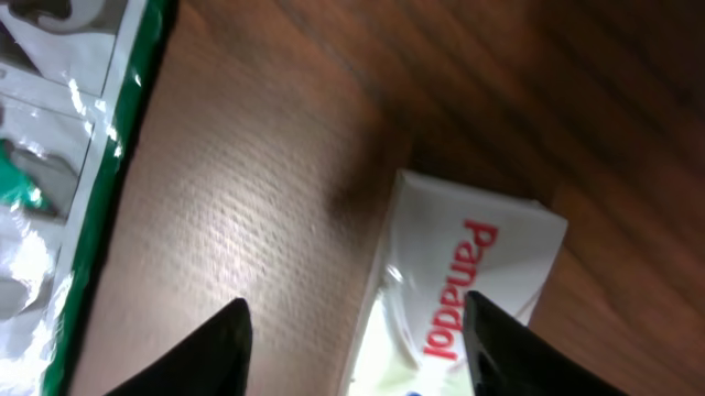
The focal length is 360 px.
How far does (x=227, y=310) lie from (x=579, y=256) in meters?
0.125

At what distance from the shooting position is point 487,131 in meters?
0.124

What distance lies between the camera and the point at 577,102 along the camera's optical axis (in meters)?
0.120

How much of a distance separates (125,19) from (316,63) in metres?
0.061

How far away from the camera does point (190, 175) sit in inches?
5.22

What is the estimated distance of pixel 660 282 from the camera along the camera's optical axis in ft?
0.439

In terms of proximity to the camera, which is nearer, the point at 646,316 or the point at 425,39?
the point at 425,39

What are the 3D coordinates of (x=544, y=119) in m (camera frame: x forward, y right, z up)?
(0.122, 0.067, 0.026)

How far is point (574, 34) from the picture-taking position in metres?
0.115

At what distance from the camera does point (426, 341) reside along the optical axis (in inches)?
4.75

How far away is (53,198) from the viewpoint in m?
0.122

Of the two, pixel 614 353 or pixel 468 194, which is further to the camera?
pixel 614 353

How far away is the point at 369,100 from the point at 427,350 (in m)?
0.088

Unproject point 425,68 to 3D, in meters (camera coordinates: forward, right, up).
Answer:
(0.120, 0.026, 0.043)

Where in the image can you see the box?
[463,287]

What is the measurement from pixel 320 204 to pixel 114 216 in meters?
0.081

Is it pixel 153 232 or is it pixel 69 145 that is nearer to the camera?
pixel 69 145

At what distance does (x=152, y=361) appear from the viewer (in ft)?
0.505
